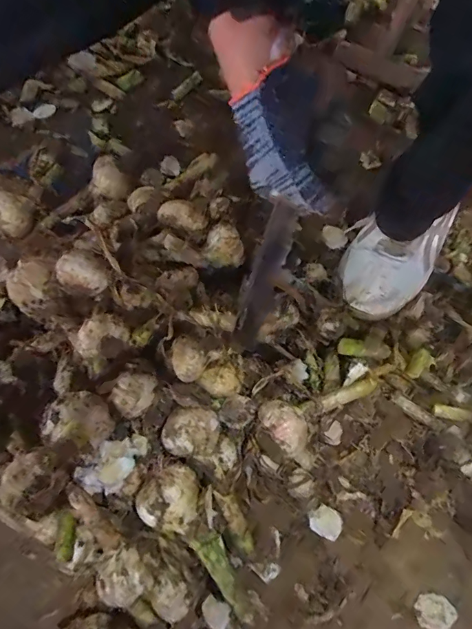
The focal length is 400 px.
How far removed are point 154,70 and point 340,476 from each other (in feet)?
1.927

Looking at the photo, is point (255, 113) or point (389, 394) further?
point (389, 394)

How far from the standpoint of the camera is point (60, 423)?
360mm

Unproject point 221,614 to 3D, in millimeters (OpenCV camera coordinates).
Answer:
(-14, 293, 387)

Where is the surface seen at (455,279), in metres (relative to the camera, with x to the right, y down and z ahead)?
(0.270, -0.043, 0.490)

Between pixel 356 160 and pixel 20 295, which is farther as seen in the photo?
pixel 20 295

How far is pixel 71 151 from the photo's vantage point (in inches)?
21.31

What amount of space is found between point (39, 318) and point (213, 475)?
242 mm

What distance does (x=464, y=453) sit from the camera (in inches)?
17.20

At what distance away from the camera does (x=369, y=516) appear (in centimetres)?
42.1

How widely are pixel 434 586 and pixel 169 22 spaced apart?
2.527ft

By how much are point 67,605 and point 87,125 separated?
0.581 meters

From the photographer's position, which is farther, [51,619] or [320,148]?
[51,619]

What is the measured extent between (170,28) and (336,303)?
45.8 cm

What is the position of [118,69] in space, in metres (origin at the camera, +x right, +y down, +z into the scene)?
(-0.166, -0.344, 0.559)

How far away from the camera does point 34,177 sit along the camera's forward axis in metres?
0.518

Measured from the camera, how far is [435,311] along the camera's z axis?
0.468 meters

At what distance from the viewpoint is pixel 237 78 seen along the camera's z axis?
0.298 m

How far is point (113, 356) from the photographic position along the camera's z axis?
1.284 ft

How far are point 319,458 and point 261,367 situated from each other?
117 mm

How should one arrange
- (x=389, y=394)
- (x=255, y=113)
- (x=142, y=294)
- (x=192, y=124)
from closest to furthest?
1. (x=255, y=113)
2. (x=142, y=294)
3. (x=389, y=394)
4. (x=192, y=124)

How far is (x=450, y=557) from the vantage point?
16.32 inches

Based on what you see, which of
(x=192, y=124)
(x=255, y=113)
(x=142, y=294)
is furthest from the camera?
(x=192, y=124)
